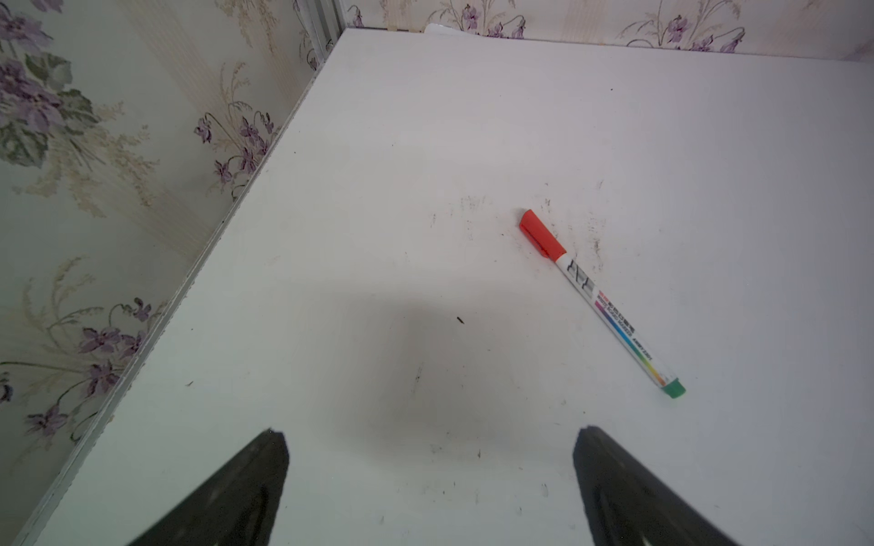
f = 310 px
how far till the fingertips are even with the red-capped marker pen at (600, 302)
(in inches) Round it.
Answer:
About 4 in.
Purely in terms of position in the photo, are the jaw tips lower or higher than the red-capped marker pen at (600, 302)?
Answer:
In the photo, the jaw tips appear lower than the red-capped marker pen at (600, 302).
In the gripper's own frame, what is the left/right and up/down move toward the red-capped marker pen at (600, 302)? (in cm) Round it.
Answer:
It's 11 cm right and 2 cm down in the gripper's frame.
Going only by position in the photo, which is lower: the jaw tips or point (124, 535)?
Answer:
Point (124, 535) is lower in the photo.
